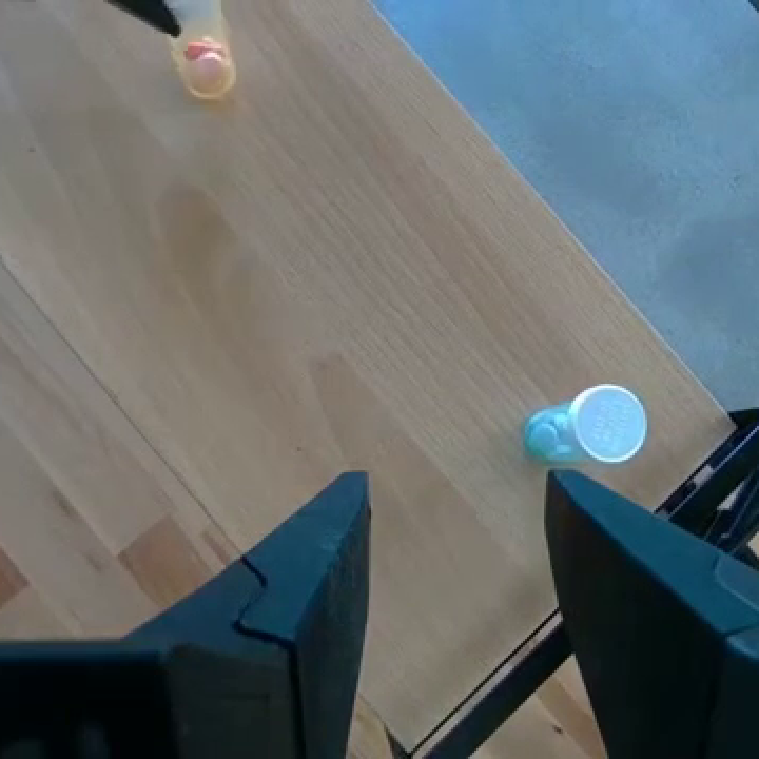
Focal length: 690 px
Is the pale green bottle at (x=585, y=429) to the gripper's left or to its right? right
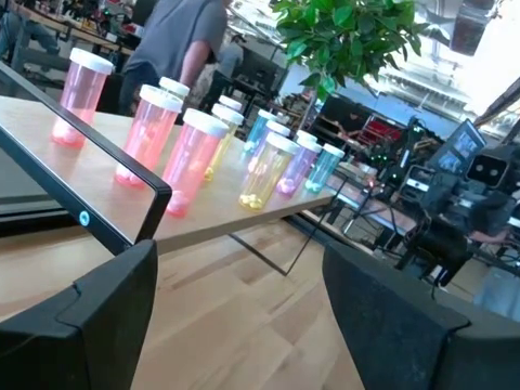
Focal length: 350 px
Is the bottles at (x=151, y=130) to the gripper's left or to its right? left
